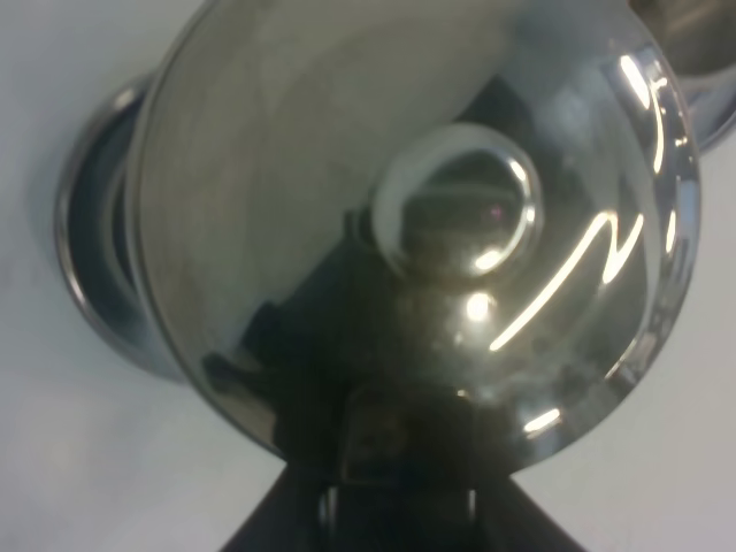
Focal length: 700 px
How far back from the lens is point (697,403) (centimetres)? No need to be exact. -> The depth is 23 centimetres.
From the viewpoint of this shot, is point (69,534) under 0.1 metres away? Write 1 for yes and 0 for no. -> 0
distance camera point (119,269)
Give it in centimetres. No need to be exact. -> I'd estimate 20 centimetres.
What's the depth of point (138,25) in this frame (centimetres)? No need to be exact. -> I'd say 20 centimetres.
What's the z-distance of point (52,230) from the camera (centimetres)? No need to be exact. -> I'd estimate 21 centimetres.
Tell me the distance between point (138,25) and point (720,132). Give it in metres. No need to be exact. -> I'd say 0.18 metres.
